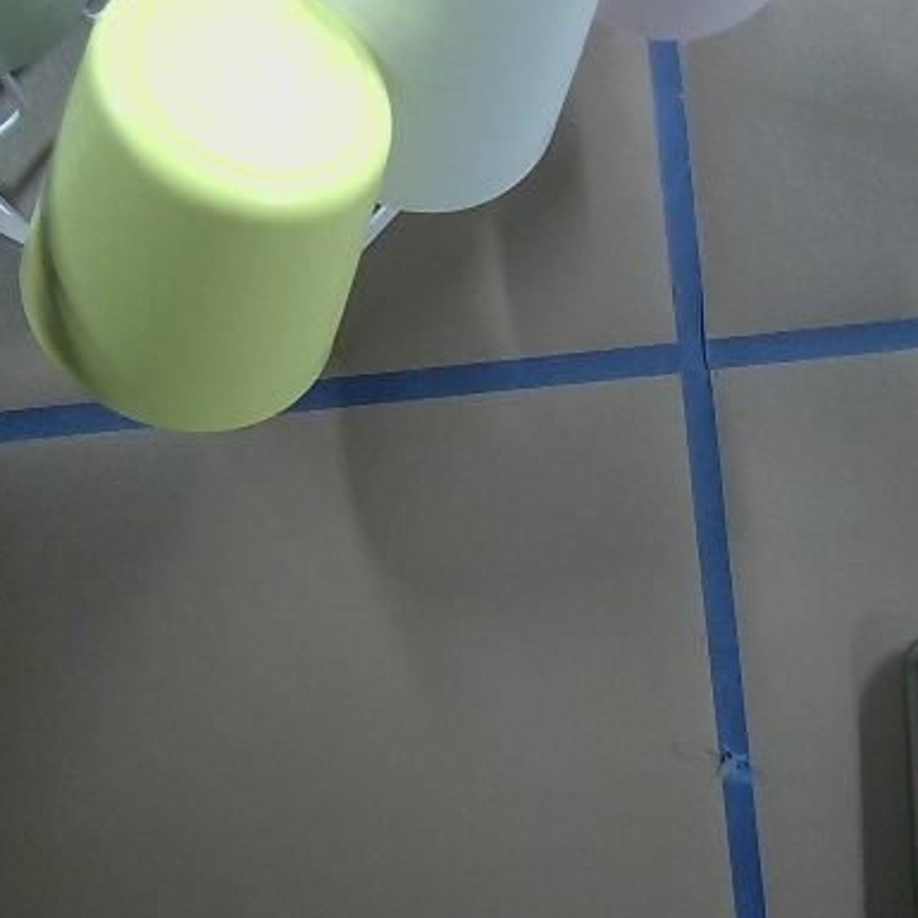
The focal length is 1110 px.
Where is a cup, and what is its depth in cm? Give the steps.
Position in the image: (225, 134)
Opposite edges: (55, 153), (362, 242)
Size in pixels = sqrt((362 - 55)^2 + (242 - 153)^2) = 320 px
Real size: about 6.1 cm
Distance = focal length * real size / size in pixels = 1110 * 6.1 / 320 = 21.2 cm
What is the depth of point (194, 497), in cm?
35.4
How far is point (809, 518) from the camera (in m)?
0.361
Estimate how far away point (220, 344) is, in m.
0.233
